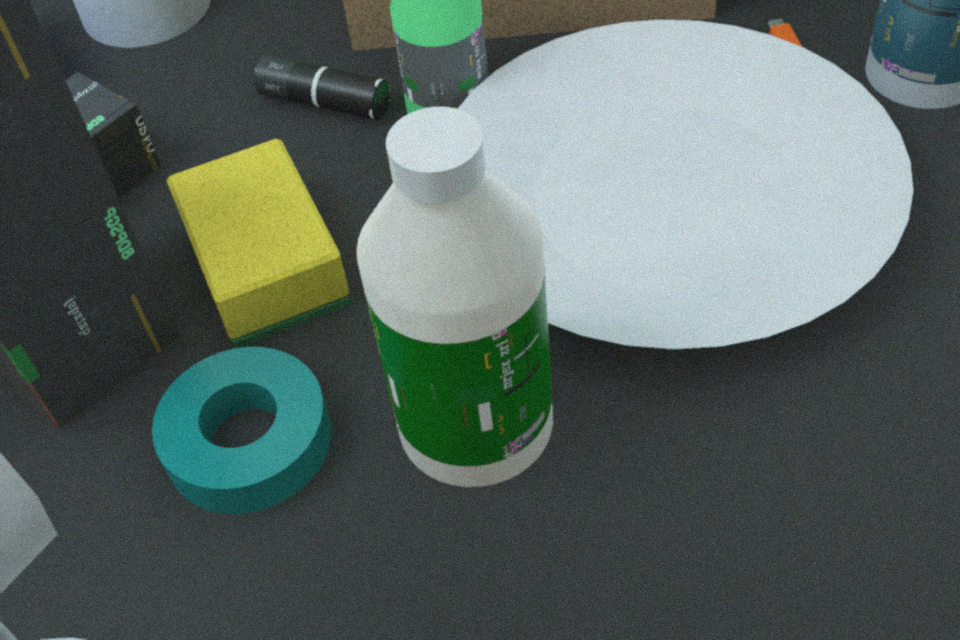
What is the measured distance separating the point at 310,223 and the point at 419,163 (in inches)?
6.55

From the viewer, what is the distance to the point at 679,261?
0.515 m

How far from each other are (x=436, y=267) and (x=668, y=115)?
252mm

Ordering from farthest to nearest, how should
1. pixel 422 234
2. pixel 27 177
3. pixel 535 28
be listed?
pixel 535 28, pixel 27 177, pixel 422 234

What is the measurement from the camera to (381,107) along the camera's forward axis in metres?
0.596

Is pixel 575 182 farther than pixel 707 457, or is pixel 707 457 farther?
pixel 575 182

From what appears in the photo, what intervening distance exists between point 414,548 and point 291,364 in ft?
0.310

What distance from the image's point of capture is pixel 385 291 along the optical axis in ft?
1.240

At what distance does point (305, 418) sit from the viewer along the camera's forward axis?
459 mm

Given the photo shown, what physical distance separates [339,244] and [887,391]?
253mm

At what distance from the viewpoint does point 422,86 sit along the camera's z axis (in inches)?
22.42

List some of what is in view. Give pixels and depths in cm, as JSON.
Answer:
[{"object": "bottle", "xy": [458, 305], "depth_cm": 37.1}, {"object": "battery", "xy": [322, 87], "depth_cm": 59.2}]

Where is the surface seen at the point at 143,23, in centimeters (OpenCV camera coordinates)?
(-18.9, -16.6, 64.6)

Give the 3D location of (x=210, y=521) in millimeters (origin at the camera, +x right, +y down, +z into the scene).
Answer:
(-106, 79, 454)

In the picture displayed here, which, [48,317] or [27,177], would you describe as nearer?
[27,177]

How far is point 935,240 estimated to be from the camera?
516 mm

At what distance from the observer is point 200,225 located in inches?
20.12

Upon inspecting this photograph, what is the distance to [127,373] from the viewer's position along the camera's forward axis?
0.502 meters
